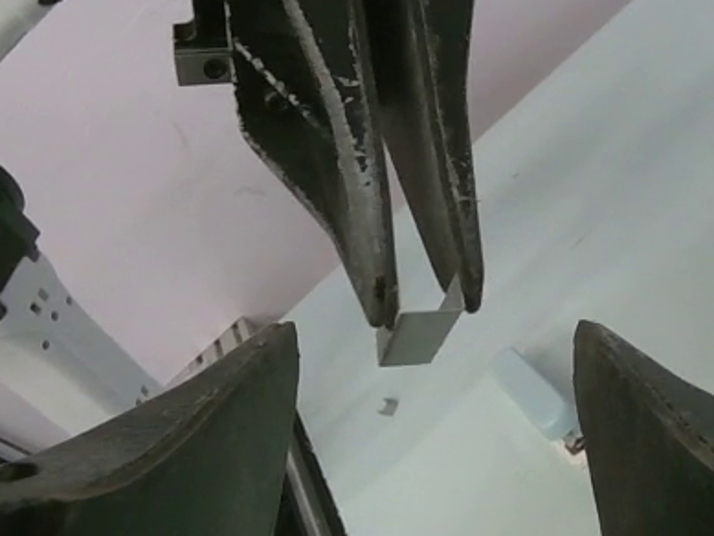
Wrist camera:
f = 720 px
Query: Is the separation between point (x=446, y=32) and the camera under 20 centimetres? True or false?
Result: True.
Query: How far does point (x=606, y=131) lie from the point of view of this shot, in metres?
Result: Around 0.690 metres.
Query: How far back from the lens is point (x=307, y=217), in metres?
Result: Around 0.852 metres.
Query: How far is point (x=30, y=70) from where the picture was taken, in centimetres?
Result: Around 71.4 centimetres.
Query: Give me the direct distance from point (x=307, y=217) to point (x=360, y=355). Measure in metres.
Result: Around 0.203 metres.
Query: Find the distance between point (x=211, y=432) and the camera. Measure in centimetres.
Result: Around 9.4 centimetres.
